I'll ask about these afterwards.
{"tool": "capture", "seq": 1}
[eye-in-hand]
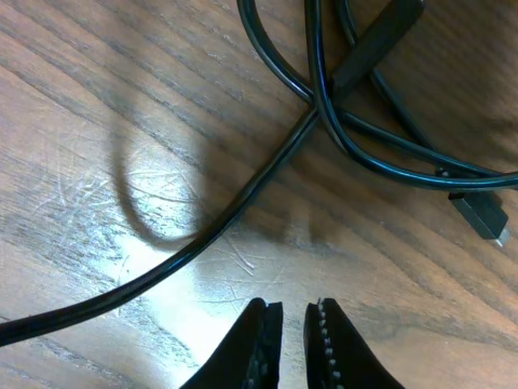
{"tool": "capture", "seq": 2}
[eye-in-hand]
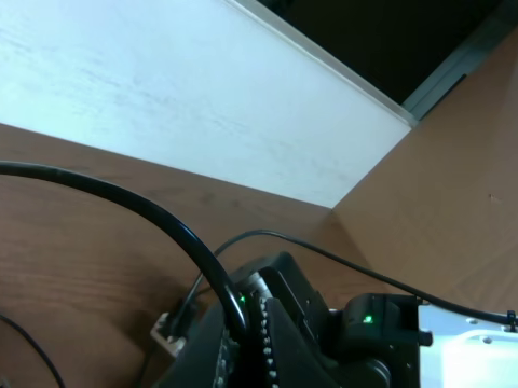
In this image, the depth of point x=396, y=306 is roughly 0.290 m.
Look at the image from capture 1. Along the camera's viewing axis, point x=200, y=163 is 0.112 m out.
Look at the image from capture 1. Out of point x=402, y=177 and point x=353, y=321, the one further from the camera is point x=353, y=321.
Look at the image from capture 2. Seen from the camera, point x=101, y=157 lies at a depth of 0.657 m.
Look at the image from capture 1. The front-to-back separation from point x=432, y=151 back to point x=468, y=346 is 0.022 m.
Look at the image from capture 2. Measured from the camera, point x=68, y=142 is 0.626 m away.
